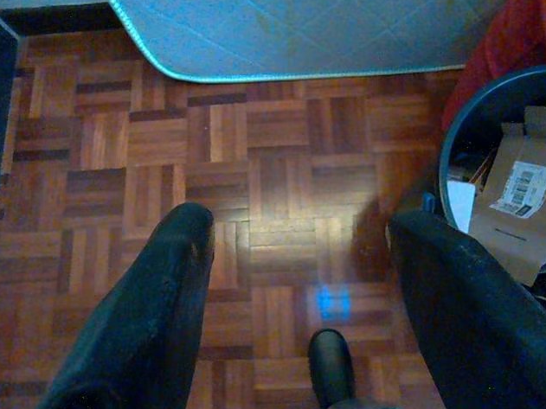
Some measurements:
Of the point at (40, 198) and the point at (157, 273), which is a longer way from the camera? Tell me briefly.
The point at (40, 198), I'd say.
What's the camera depth reading for the point at (229, 94)? Tell me briefly.
That's 72.1 cm.
What's the distance to the point at (201, 134) from the camera position? Tell me briefly.
About 71.2 cm from the camera.
